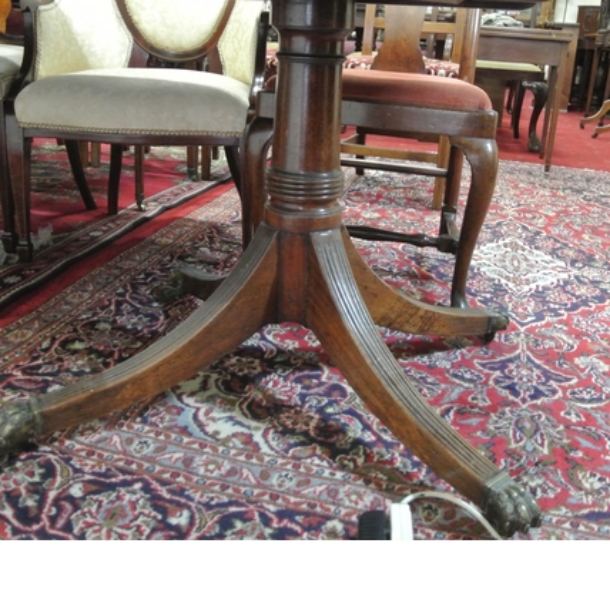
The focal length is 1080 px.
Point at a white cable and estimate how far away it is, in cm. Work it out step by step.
Position in the image: (459, 503)
Endpoints: (411, 493), (502, 538)
Apparent size = sqrt((502 - 411)**2 + (538 - 493)**2) = 102 px
Real size ~ 14.1 cm
Distance = focal length * real size / apparent size = 1080 * 14.1 / 102 = 149.3 cm
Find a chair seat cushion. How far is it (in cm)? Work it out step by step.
Position in the image: (137, 103)
Endpoints: (14, 103), (248, 103)
Apparent size = 248 - 14 = 234 px
Real size ~ 49.6 cm
Distance = focal length * real size / apparent size = 1080 * 49.6 / 234 = 228.9 cm
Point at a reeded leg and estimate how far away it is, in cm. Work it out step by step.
Position in the image: (399, 394)
Endpoints: (311, 248), (513, 530)
Apparent size = sqrt((513 - 311)**2 + (530 - 248)**2) = 347 px
Real size ~ 51.5 cm
Distance = focal length * real size / apparent size = 1080 * 51.5 / 347 = 160.3 cm
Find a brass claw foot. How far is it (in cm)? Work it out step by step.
Position in the image: (510, 506)
Endpoints: (490, 481), (528, 530)
Apparent size = sqrt((528 - 490)**2 + (530 - 481)**2) = 62 px
Real size ~ 8.5 cm
Distance = focal length * real size / apparent size = 1080 * 8.5 / 62 = 148.1 cm
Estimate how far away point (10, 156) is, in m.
2.40
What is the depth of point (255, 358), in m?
1.96
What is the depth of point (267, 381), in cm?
187.6
